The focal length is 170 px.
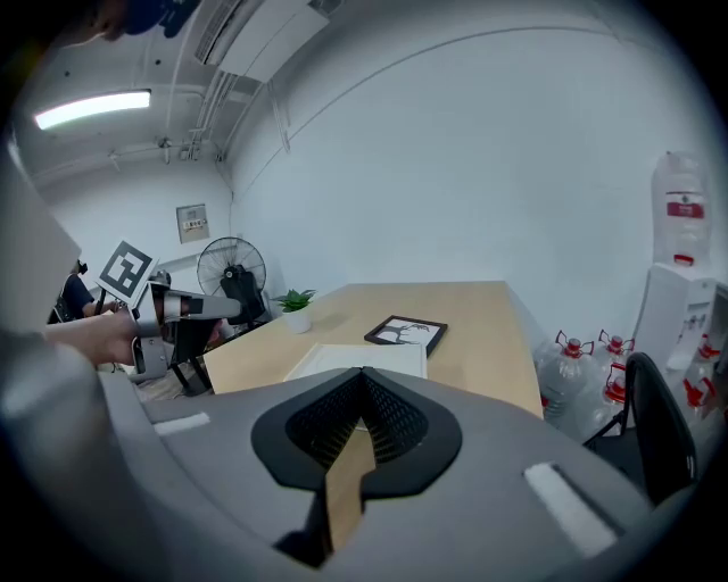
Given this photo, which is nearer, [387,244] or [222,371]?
[222,371]

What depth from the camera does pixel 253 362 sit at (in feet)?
1.56

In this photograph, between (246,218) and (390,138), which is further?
(246,218)

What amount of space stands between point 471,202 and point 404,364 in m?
0.82

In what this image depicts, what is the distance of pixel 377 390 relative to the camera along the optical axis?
0.275ft

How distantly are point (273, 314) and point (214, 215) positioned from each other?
186.6cm

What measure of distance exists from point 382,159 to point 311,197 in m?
0.66

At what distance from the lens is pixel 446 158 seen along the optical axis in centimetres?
69.3

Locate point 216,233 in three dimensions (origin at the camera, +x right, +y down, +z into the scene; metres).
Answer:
(-2.329, -0.818, 2.151)

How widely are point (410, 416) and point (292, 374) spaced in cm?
29.1

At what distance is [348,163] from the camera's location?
0.99 m

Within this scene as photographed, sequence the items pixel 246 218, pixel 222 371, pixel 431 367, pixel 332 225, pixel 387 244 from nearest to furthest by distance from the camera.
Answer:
1. pixel 431 367
2. pixel 222 371
3. pixel 387 244
4. pixel 332 225
5. pixel 246 218

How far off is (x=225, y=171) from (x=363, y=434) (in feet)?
11.96

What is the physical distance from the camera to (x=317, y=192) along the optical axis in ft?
3.95

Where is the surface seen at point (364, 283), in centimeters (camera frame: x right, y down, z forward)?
(0.0, -1.3, 120.2)

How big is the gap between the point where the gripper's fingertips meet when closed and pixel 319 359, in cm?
26.4

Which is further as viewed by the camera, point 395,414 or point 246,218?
point 246,218

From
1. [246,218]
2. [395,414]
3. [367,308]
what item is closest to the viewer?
[395,414]

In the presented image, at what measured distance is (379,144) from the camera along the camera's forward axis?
844 millimetres

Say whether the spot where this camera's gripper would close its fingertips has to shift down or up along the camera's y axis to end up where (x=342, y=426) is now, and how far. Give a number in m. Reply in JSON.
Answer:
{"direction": "down", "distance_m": 0.027}

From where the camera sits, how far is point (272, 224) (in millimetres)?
1690

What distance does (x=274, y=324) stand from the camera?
2.479 feet

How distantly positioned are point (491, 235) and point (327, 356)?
868 mm

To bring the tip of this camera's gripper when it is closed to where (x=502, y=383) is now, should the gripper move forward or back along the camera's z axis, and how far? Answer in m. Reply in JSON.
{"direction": "forward", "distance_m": 0.141}

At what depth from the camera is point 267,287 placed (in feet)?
7.17

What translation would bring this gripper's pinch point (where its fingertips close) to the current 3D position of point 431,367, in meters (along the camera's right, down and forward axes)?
(0.155, 0.129, 0.238)

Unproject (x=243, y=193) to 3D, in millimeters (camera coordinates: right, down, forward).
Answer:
(-1677, -1277, 1933)
